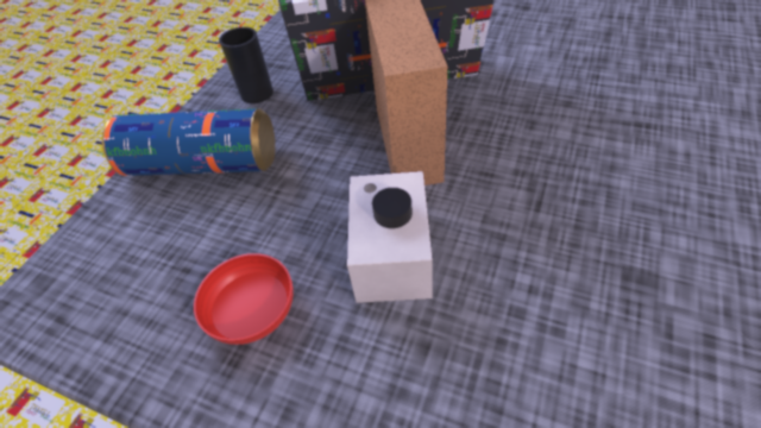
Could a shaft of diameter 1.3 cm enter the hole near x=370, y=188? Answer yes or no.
No.
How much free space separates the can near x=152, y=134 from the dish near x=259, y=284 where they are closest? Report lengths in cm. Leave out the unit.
8.6
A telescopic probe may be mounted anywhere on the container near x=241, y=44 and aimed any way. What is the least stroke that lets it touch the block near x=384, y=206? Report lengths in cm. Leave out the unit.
19.0
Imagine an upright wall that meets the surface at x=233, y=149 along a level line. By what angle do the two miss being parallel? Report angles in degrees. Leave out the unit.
27
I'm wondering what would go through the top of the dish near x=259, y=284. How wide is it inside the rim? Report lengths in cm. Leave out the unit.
6.4
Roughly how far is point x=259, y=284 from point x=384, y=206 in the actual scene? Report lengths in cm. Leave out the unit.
11.2
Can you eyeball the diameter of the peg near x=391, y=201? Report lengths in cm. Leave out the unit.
2.6
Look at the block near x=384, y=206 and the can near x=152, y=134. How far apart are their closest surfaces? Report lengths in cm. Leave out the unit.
9.1
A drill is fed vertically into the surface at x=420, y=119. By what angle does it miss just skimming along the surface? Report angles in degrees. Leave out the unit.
0
